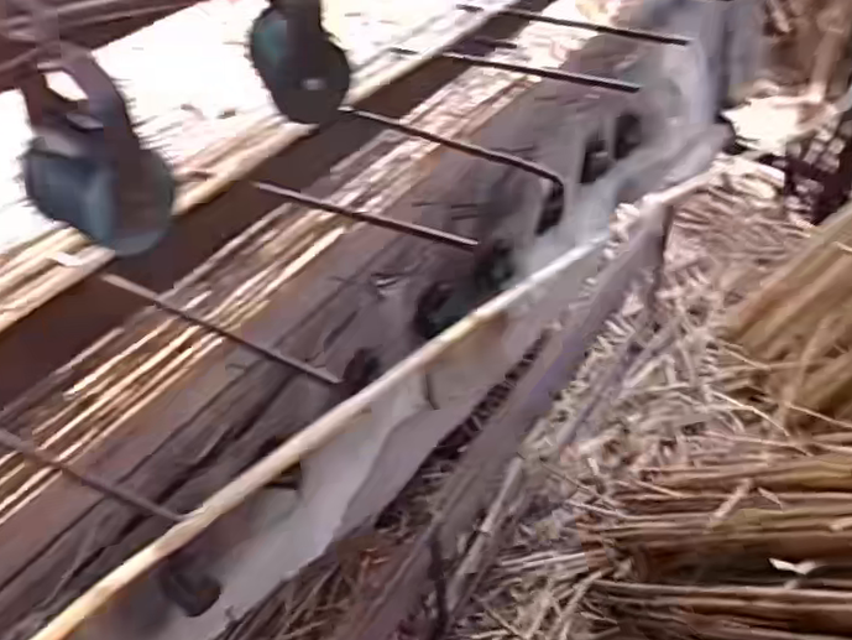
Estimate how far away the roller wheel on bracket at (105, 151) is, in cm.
29.6
